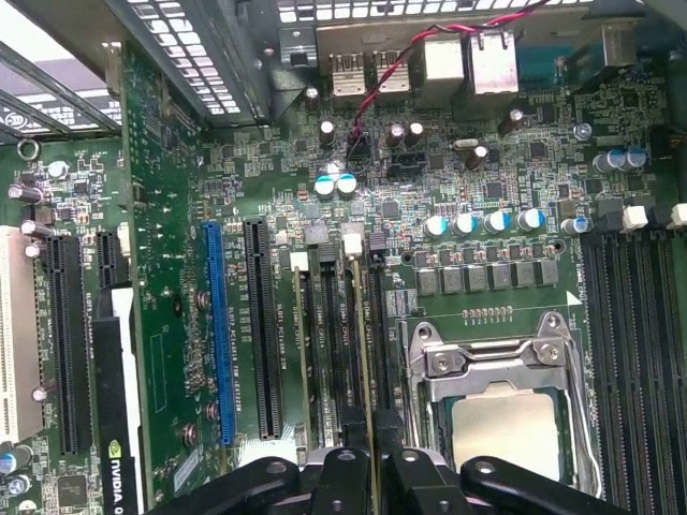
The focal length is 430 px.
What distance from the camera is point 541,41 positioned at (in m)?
0.169

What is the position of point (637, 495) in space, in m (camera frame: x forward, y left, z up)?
(0.179, -0.126, -0.099)

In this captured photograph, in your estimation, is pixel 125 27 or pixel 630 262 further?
pixel 630 262

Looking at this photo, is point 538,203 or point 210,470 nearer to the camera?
point 210,470

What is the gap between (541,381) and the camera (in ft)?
0.577

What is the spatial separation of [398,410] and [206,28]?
15.5 centimetres

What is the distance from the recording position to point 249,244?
175 millimetres

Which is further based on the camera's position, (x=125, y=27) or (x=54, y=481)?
(x=54, y=481)

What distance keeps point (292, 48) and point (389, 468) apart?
0.146m

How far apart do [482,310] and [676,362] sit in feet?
0.288

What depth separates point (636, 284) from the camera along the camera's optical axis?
0.593 feet

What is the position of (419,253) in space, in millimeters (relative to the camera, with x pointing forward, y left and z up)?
(182, -33, 4)

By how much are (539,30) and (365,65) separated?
6.8 cm

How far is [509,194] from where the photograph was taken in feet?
0.606

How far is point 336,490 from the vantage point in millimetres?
94

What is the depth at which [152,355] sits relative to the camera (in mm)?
116

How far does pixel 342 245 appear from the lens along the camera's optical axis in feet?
0.578
